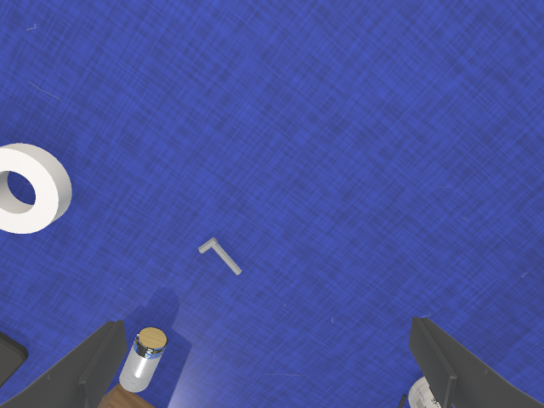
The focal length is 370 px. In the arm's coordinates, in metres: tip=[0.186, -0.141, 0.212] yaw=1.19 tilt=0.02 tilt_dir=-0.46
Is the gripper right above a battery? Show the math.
Battery: pixel (143, 359)
Going straight down, the gripper lands at: (268, 190)
Offset right in the image ≈ -0.102 m
Offset up in the image ≈ -0.137 m
Image right, in the arm's axes = (cos(yaw), sin(yaw)) = (cos(1.19), sin(1.19)) = (0.372, 0.928)
Image up, in the arm's axes = (-sin(yaw), cos(yaw)) = (-0.928, 0.372)
Move = offset right × image right + offset up × image up = -0.102 × (0.372, 0.928) + (-0.137) × (-0.928, 0.372) = (0.089, -0.146) m
New position = tip + move = (0.186, -0.141) + (0.089, -0.146) = (0.275, -0.287) m
Length of the move = √(0.089² + (-0.146)²) = 0.171 m
Lined up (within 0.02 m)? 0.171 ≥ 0.02, so no
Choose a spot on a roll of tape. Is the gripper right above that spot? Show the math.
Roll of tape: pixel (44, 184)
Going straight down, the gripper lands at: (268, 190)
Offset right in the image ≈ -0.157 m
Offset up in the image ≈ 0.012 m
Image right, in the arm's axes = (cos(yaw), sin(yaw)) = (cos(1.19), sin(1.19)) = (0.372, 0.928)
Image up, in the arm's axes = (-sin(yaw), cos(yaw)) = (-0.928, 0.372)
Move = offset right × image right + offset up × image up = -0.157 × (0.372, 0.928) + 0.012 × (-0.928, 0.372) = (-0.070, -0.141) m
New position = tip + move = (0.186, -0.141) + (-0.070, -0.141) = (0.116, -0.282) m
Length of the move = √((-0.070)² + (-0.141)²) = 0.157 m
Lined up (within 0.02 m)? 0.157 ≥ 0.02, so no
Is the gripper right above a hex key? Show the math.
Hex key: pixel (221, 253)
Going straight down, the gripper lands at: (268, 190)
Offset right in the image ≈ -0.037 m
Offset up in the image ≈ -0.052 m
Image right, in the arm's axes = (cos(yaw), sin(yaw)) = (cos(1.19), sin(1.19)) = (0.372, 0.928)
Image up, in the arm's axes = (-sin(yaw), cos(yaw)) = (-0.928, 0.372)
Move = offset right × image right + offset up × image up = -0.037 × (0.372, 0.928) + (-0.052) × (-0.928, 0.372) = (0.034, -0.054) m
New position = tip + move = (0.186, -0.141) + (0.034, -0.054) = (0.220, -0.195) m
Length of the move = √(0.034² + (-0.054)²) = 0.064 m
Lined up (within 0.02 m)? 0.064 ≥ 0.02, so no
